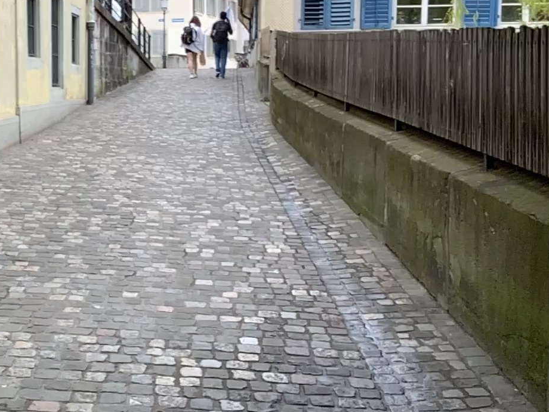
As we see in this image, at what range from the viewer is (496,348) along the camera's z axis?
4.12 m

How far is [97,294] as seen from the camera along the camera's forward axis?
190 inches

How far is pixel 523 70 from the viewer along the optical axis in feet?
12.9

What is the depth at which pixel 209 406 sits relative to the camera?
11.7 ft

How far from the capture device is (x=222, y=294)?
4971 millimetres

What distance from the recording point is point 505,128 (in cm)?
421

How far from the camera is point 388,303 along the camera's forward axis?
5.00 metres

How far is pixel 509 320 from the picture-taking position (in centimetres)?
390

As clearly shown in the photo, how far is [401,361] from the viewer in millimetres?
4143
